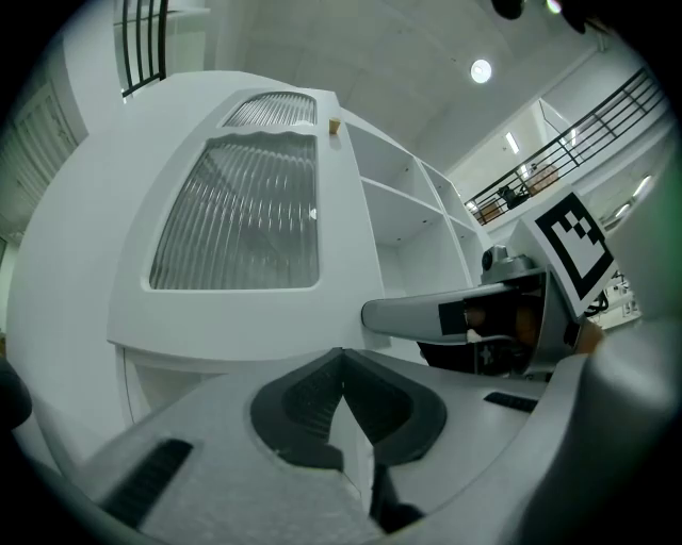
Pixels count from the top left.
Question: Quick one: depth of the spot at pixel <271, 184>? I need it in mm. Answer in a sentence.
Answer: Its depth is about 169 mm.

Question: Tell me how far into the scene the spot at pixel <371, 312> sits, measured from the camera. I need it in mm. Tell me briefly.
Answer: Maybe 123 mm.

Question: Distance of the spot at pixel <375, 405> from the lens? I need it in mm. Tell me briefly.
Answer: Roughly 70 mm.

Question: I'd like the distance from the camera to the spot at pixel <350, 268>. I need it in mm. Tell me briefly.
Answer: Close to 149 mm.

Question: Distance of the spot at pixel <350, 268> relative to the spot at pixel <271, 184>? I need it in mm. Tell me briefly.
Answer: ~137 mm

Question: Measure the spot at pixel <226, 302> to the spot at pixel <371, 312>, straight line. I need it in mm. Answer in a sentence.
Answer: I'd say 118 mm.

